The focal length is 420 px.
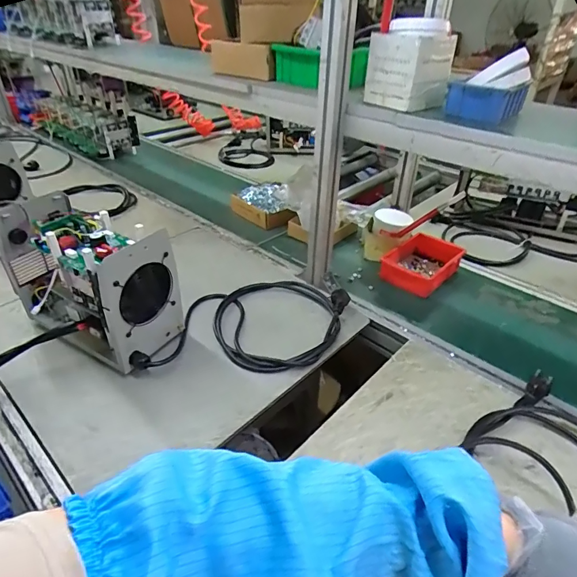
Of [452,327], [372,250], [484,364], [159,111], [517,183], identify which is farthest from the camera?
[159,111]

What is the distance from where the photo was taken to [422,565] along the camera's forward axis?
22.5 centimetres

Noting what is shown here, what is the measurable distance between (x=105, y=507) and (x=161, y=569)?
0.05 metres

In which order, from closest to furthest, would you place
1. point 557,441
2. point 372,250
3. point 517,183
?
point 557,441, point 372,250, point 517,183

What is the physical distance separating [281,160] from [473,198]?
79.8 cm

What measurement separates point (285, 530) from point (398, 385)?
554 mm

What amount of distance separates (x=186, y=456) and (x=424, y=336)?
69.6 cm

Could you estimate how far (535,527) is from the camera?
0.737 feet

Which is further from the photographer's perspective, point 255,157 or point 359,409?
point 255,157

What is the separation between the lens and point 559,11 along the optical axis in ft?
6.75

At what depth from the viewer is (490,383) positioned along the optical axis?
74.1cm

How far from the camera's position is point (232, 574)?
22.0 centimetres

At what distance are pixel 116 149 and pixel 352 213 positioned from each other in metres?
1.10

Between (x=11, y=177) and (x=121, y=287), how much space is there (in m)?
0.71

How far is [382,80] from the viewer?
0.72 m

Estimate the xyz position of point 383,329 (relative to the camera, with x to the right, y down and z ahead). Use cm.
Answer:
(19.8, 8.5, 88.1)

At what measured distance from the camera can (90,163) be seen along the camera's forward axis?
1726 millimetres

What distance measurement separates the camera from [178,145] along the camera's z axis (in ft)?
6.17

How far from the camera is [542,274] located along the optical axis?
104.4 cm

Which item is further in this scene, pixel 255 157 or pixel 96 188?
pixel 255 157

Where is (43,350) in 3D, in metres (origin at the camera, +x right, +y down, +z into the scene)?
(-0.448, 0.113, 0.770)

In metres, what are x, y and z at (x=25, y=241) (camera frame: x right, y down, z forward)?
(-0.494, -0.088, 0.791)

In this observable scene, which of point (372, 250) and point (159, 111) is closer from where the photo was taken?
point (372, 250)
